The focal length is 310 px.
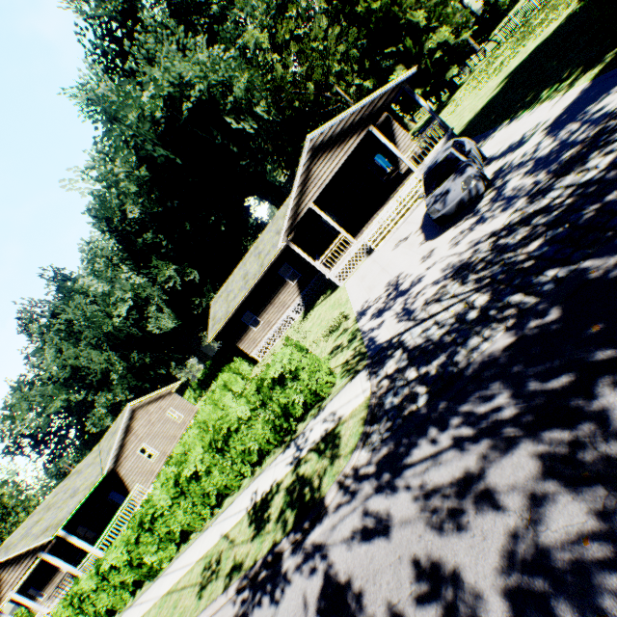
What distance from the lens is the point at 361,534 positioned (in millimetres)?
5086

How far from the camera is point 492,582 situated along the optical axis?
10.6ft

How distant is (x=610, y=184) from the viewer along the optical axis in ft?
17.9

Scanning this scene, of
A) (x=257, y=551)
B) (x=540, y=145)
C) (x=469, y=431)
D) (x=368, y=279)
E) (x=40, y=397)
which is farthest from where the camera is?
(x=40, y=397)

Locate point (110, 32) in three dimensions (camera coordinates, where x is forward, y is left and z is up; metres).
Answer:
(34.09, 21.89, 30.52)

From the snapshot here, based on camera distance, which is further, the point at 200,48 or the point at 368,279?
the point at 200,48

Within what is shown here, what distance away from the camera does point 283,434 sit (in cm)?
1086

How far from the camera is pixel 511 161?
32.5 feet

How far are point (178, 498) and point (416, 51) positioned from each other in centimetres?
4324

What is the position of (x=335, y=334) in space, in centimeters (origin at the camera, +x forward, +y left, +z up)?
(1367, -117, -113)

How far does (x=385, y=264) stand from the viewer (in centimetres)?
1421

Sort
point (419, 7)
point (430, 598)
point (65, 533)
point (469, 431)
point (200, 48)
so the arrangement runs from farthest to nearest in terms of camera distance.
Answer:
1. point (200, 48)
2. point (419, 7)
3. point (65, 533)
4. point (469, 431)
5. point (430, 598)

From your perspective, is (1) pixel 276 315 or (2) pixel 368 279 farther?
(1) pixel 276 315

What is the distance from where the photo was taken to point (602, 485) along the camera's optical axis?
300 centimetres

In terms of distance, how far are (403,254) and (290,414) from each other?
7810mm

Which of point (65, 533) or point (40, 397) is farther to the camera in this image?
point (40, 397)

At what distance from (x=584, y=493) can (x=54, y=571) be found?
1597 inches

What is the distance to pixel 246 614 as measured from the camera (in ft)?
20.5

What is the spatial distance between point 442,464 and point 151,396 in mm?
31919

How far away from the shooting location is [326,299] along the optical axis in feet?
66.7

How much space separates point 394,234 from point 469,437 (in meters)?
13.3

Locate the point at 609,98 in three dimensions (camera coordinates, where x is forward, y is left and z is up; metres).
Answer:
(7.47, -7.29, 5.08)

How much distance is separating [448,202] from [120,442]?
1131 inches
